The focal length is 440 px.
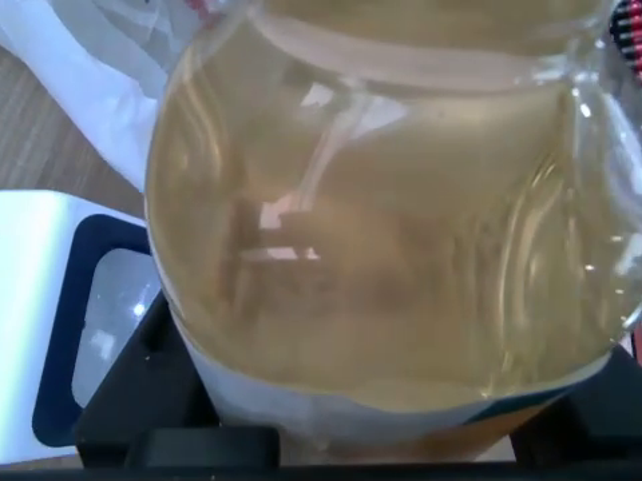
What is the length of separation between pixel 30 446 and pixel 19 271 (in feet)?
0.201

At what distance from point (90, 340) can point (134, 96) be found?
104mm

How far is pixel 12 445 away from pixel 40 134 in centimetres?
14.7

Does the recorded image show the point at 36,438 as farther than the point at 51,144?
No

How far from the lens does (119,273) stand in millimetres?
190

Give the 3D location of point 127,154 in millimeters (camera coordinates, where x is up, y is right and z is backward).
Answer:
(37, -84, -184)

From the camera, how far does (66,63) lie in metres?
0.157

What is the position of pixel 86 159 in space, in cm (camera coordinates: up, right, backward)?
(4.5, -13.0, -23.5)

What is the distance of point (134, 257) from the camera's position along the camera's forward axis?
198 mm

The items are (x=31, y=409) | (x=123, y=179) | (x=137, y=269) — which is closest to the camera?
(x=31, y=409)

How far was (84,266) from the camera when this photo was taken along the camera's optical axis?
170 mm

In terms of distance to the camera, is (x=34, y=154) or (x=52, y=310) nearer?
(x=52, y=310)

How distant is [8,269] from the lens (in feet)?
0.512

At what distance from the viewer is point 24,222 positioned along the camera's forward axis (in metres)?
0.163

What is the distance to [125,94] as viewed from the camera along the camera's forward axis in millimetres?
179

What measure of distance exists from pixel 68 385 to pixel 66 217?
2.54 inches

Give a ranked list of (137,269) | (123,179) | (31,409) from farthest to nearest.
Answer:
(123,179) → (137,269) → (31,409)

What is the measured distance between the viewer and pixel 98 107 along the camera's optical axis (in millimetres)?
169

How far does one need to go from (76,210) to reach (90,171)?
0.077 m

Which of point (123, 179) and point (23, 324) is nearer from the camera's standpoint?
point (23, 324)

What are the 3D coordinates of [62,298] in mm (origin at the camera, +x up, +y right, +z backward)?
(-22, -97, -158)

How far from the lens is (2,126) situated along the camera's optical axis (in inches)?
7.70

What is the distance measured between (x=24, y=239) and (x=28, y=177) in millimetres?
64
